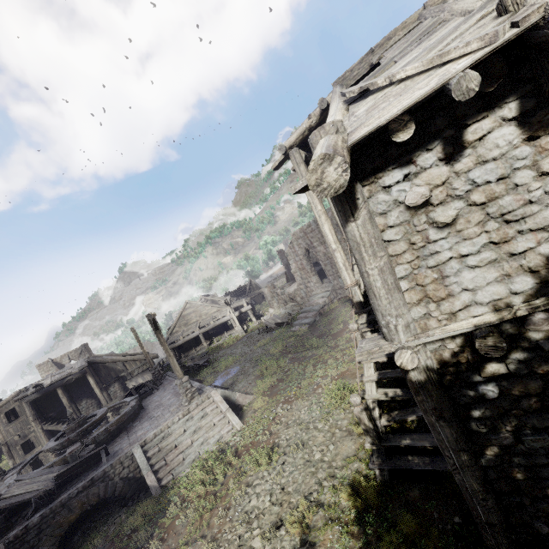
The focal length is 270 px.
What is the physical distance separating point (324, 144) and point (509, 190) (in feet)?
7.52

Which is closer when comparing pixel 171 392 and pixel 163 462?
pixel 163 462

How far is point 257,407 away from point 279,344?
8.20m

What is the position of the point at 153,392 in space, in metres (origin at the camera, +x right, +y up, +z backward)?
(-8.39, -8.21, -19.11)

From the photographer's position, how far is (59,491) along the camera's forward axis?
1084 cm

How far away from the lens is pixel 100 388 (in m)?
26.8

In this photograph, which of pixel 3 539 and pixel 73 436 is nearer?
pixel 3 539

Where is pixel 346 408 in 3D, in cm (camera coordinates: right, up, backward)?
(256, -475, -970)

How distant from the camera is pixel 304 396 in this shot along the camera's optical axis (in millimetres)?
11703

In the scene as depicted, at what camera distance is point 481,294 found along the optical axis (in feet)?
11.8

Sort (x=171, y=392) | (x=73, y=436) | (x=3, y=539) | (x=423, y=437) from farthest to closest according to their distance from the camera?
(x=171, y=392)
(x=73, y=436)
(x=3, y=539)
(x=423, y=437)

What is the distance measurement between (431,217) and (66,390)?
3269 cm

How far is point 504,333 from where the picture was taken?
3.56 metres

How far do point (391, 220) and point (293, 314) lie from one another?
993 inches

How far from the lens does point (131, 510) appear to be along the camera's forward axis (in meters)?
9.88

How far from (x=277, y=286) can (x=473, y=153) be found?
245 feet

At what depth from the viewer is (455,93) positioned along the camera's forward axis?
9.26 ft

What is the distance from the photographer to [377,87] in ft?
14.3

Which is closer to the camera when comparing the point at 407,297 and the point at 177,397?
the point at 407,297

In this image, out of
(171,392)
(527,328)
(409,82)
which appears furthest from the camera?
(171,392)

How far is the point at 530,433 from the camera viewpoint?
3650mm

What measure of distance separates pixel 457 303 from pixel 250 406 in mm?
12157

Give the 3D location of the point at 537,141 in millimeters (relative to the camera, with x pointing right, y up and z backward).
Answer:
(2963, 1503, -3094)
